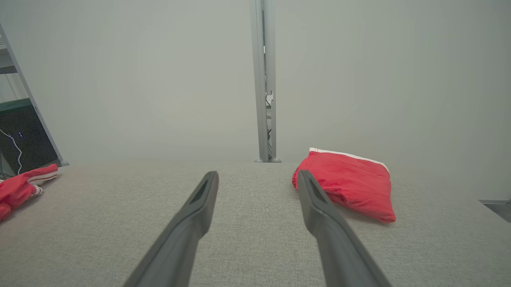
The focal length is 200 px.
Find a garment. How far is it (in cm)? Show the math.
Position in the image: (351, 179)
Opposite edges: (302, 162), (390, 195)
Apparent span = √((390 - 302)² + (195 - 162)²) = 94 px
Real span ≈ 14.6 cm
Depth = focal length · real span / apparent span = 200 · 14.6 / 94 = 31.1 cm
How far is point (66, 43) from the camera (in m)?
0.685
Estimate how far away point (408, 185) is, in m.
0.366
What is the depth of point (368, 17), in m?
0.554
